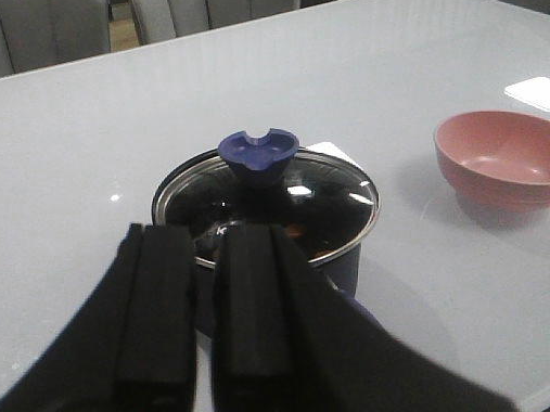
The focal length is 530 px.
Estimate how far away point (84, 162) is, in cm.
64.9
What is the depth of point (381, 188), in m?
0.56
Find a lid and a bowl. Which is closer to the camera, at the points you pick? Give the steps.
Lid: at (324, 201), depth ≈ 39.5 cm
Bowl: at (493, 154), depth ≈ 56.4 cm
Depths: 39.5 < 56.4
Closer: lid
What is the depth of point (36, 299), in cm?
46.6
